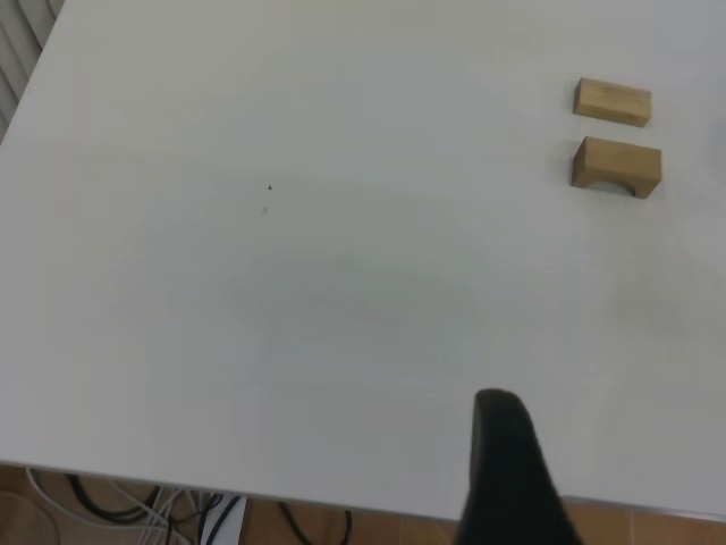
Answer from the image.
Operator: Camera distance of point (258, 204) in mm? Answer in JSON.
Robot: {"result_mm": 547}
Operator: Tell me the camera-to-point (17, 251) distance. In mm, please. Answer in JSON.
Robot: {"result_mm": 518}
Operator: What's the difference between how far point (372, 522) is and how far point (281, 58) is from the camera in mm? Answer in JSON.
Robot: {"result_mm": 726}
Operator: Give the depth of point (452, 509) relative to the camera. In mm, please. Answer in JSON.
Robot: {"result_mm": 453}
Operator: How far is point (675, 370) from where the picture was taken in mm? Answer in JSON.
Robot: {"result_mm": 503}
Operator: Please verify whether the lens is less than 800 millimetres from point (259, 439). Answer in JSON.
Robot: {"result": true}
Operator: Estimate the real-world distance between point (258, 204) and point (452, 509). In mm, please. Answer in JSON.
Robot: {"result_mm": 269}
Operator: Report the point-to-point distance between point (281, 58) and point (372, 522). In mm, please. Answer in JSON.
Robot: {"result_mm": 985}
